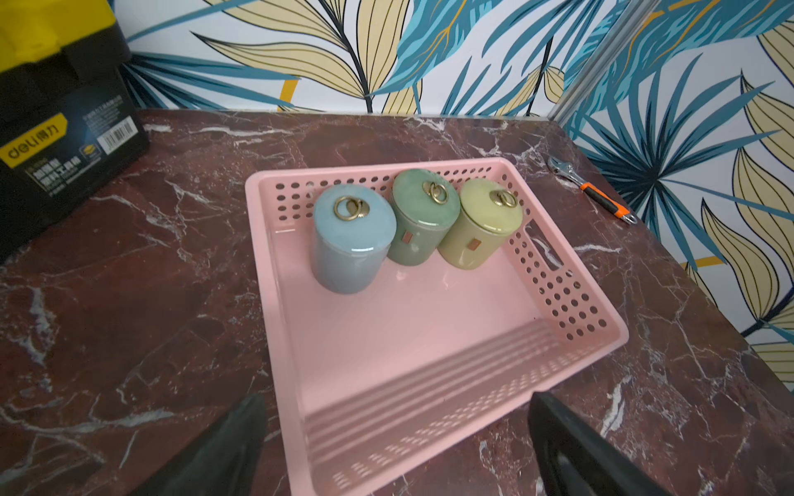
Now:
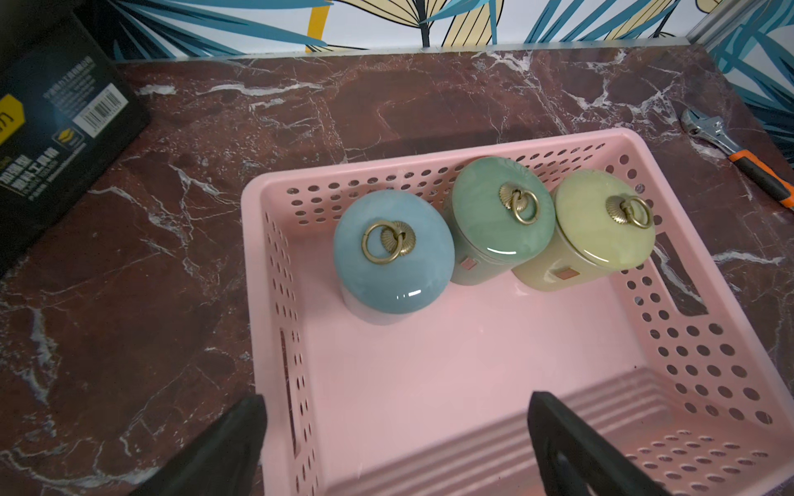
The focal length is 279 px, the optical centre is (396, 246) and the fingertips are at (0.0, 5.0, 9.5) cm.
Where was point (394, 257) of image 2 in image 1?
[356, 217]
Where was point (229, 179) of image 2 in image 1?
[218, 192]
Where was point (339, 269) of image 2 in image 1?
[318, 228]
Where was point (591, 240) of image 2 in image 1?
[484, 216]
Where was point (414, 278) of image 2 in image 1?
[370, 231]
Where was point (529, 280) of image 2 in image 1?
[452, 259]
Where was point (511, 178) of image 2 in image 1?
[429, 178]
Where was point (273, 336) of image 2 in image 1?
[276, 288]
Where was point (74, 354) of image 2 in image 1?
[72, 323]
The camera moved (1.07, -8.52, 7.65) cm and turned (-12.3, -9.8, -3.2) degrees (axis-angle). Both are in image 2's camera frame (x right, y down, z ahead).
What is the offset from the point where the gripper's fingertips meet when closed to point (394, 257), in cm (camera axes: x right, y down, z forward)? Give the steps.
Same point in image 1: (356, 217)
Lens distortion: small
With the camera's turn undone = (356, 217) rotated by (12.3, 9.8, 3.2) degrees = (407, 154)
Parallax in y = 154 - 257 = -103 px
Pixels from centre = 154 - 246 = -92 px
Depth = (focal length * move down - pixels from centre * move ahead) / parallax = (279 * (-8.52) - (-92) * 7.65) / (-103) = (-2377.08 - (-703.8)) / (-103) = -1673.28 / (-103) = 16.2 cm
Right of the camera = (x - centre x) * depth / focal length = (394 - 396) * 16.2 / 279 = -0.1 cm
Down from the camera = (y - centre y) * depth / focal length = (257 - 246) * 16.2 / 279 = 0.6 cm
Offset = (right, down, depth) - fingertips = (-0.1, 0.6, 16.2) - (0.0, 5.0, 9.5) = (-0.1, -4.4, 6.7) cm
Between the fingers? no
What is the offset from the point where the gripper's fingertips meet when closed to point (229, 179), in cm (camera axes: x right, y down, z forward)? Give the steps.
Same point in image 1: (218, 192)
Lens distortion: small
With the camera's turn undone = (218, 192) rotated by (12.3, 9.8, 3.2) degrees = (275, 125)
Parallax in y = 125 - 179 = -54 px
Pixels from centre = 125 - 246 = -121 px
Depth = (focal length * move down - pixels from centre * move ahead) / parallax = (279 * (-8.52) - (-121) * 7.65) / (-54) = (-2377.08 - (-925.65)) / (-54) = -1451.43 / (-54) = 26.9 cm
Right of the camera ≈ -16.1 cm
Down from the camera ≈ -6.1 cm
Offset = (right, down, depth) - fingertips = (-16.1, -6.1, 26.9) - (0.0, 5.0, 9.5) = (-16.1, -11.1, 17.4) cm
Between the fingers? no
